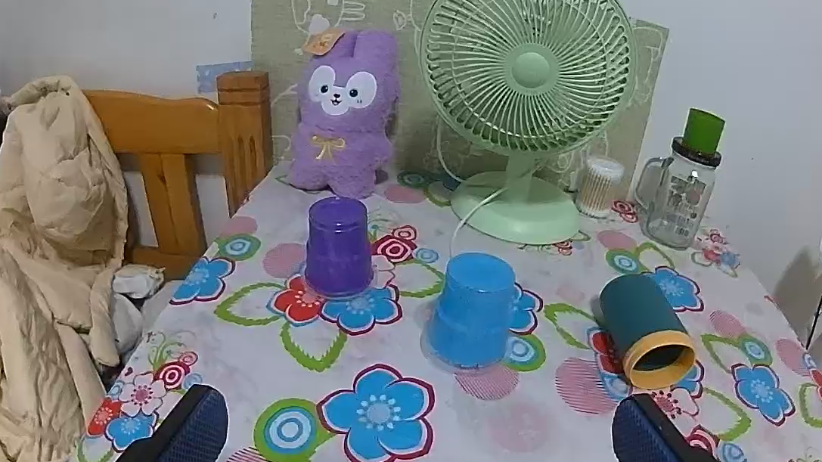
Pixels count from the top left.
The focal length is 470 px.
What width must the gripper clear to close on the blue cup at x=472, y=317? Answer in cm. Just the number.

5.9

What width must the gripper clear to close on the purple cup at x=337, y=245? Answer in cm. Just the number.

5.8

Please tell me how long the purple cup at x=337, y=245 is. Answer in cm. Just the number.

9.2

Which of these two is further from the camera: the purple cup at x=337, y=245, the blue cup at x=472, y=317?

purple cup

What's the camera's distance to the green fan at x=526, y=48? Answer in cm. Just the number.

39.2

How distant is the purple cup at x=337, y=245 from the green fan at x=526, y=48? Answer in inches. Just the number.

9.9

